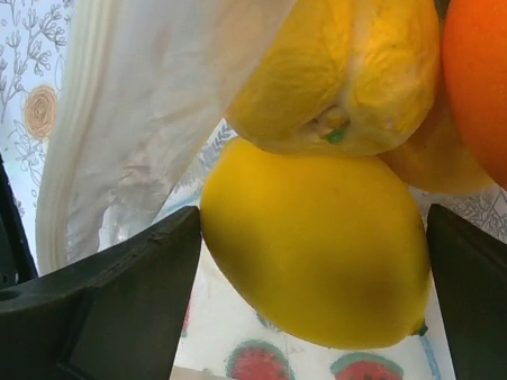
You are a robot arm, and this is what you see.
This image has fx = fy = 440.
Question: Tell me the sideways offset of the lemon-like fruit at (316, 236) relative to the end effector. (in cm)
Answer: 0.1 cm right

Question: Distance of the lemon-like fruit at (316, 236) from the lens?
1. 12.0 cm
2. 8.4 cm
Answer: 1. 12.0 cm

